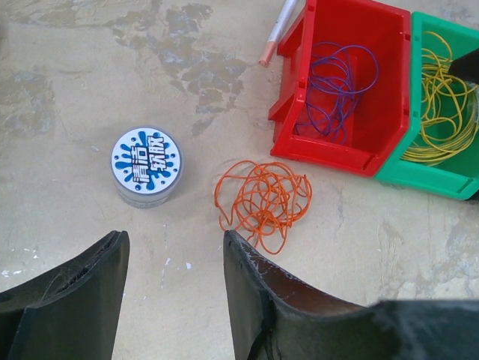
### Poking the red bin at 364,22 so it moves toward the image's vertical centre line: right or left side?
right

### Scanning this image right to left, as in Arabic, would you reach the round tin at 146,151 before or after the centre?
after

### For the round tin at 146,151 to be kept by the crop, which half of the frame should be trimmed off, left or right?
right

